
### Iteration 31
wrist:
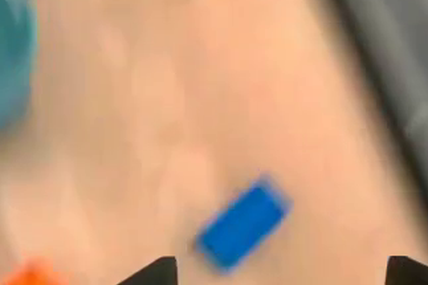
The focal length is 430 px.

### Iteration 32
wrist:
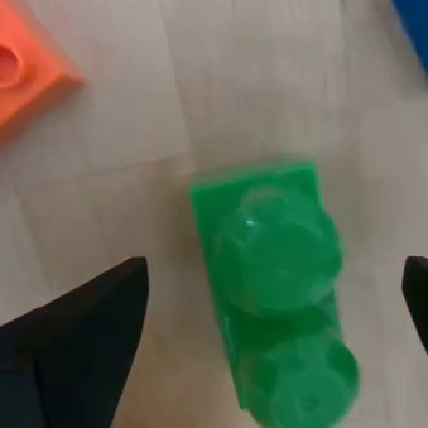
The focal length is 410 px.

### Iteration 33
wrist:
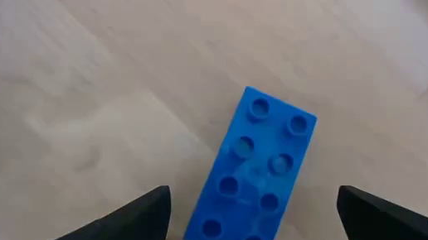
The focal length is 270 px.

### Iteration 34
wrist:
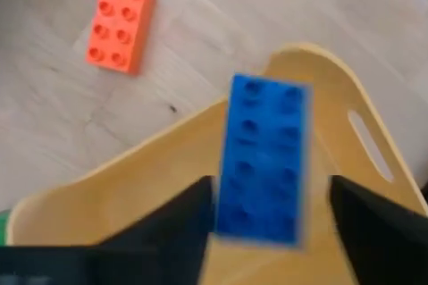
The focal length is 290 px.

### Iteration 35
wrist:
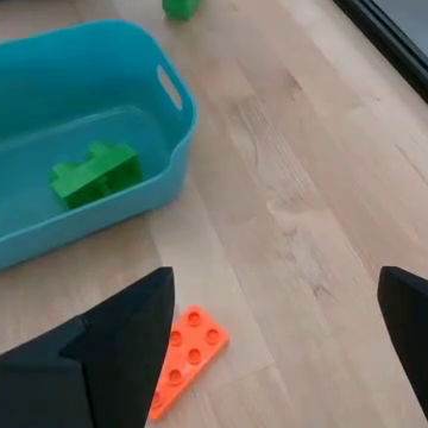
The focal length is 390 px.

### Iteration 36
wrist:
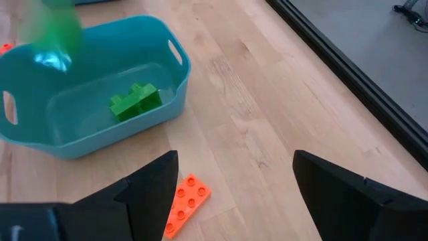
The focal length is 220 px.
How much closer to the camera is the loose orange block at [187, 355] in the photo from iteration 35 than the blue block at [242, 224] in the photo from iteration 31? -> 0.06m.
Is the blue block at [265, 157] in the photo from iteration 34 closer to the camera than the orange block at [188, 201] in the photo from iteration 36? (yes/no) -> Yes.
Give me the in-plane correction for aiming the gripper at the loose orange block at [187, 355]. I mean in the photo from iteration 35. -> Left 0.04m / down 0.10m.
